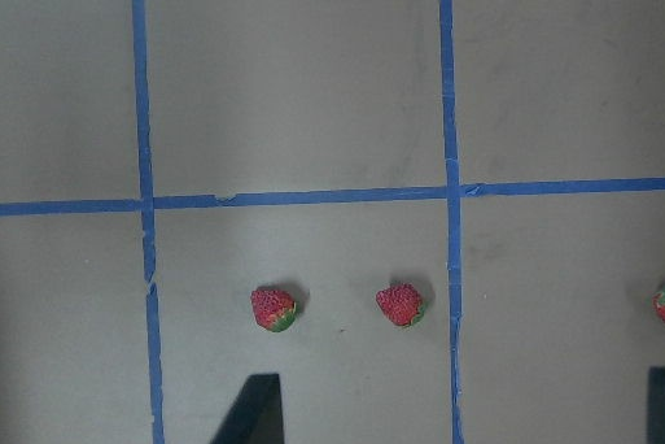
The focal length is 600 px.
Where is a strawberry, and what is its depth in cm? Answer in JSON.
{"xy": [401, 303], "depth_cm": 45.4}
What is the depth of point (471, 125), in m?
0.477
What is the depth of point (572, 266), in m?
0.483
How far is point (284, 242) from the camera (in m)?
0.479
